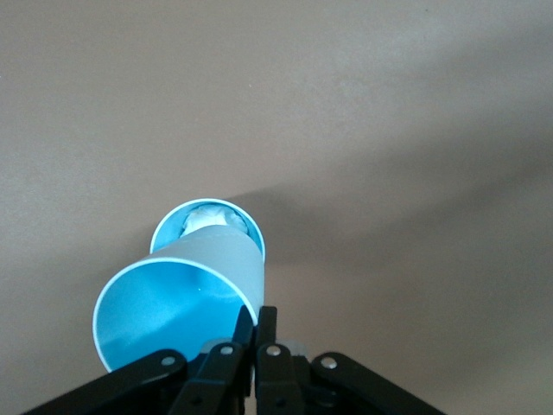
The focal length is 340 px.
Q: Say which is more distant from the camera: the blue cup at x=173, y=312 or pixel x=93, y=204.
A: pixel x=93, y=204
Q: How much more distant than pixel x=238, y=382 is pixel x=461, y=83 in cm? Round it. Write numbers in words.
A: twenty centimetres
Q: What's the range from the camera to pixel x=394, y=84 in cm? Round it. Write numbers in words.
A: thirty-one centimetres
